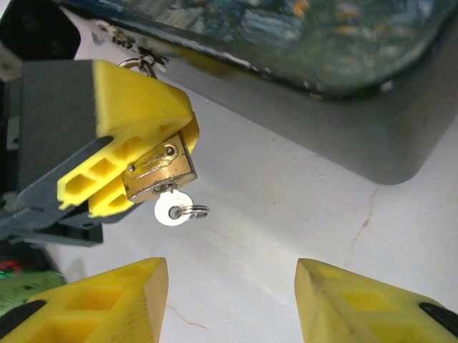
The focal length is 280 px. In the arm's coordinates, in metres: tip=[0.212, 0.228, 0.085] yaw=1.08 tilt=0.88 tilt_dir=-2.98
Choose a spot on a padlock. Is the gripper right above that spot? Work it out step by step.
Padlock: pixel (159, 170)
Spot straight below the gripper: (310, 256)
Gap right in the picture ~ -0.031 m
Gap up in the picture ~ 0.038 m
Picture right, in the arm's axes = (cos(yaw), sin(yaw)) = (cos(1.08), sin(1.08)) = (0.471, 0.882)
Picture up, in the arm's axes = (-sin(yaw), cos(yaw)) = (-0.882, 0.471)
Move = gap right * picture right + gap up * picture up = -0.031 * (0.471, 0.882) + 0.038 * (-0.882, 0.471) = (-0.048, -0.009) m
Goal = tip + move = (0.212, 0.228) + (-0.048, -0.009) = (0.164, 0.219) m
Length of the move = sqrt((-0.048)**2 + (-0.009)**2) = 0.049 m
Lined up (within 0.02 m)? 0.049 >= 0.02, so no
